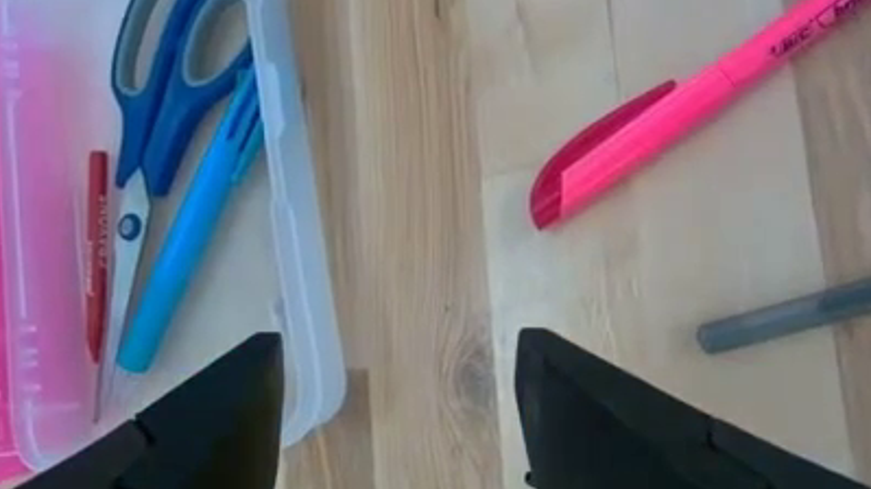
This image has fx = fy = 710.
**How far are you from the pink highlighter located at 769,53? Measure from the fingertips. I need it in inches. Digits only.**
5.6

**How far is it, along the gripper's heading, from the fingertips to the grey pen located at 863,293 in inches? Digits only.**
2.3

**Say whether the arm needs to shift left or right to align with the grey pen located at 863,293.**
right

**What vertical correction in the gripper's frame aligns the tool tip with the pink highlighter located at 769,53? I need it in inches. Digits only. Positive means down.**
-1.6

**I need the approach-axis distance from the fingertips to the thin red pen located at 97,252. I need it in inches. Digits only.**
7.0

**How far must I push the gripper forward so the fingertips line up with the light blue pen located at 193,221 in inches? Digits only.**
6.0

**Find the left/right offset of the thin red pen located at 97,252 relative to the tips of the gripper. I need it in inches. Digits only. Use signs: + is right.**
-4.4

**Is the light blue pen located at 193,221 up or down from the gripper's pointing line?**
down

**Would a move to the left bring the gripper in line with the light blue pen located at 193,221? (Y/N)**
Y.

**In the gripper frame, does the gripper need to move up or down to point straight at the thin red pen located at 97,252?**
down

